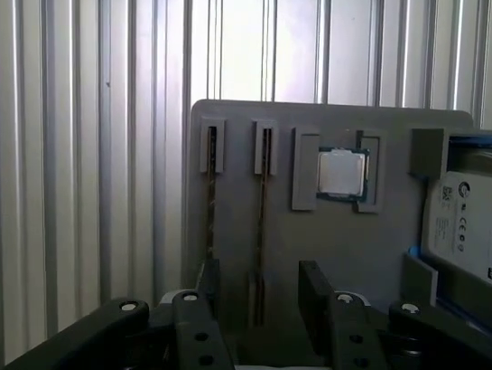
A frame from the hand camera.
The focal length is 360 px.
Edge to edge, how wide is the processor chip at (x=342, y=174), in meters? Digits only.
0.032

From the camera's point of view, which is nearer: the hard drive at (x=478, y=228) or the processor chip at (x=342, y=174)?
hard drive

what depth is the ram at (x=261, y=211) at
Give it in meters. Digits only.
0.256

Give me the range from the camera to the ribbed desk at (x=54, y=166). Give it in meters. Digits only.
0.259

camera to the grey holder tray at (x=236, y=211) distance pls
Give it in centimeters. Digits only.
25.6

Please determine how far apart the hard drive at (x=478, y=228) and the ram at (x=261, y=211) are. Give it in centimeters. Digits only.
13.2

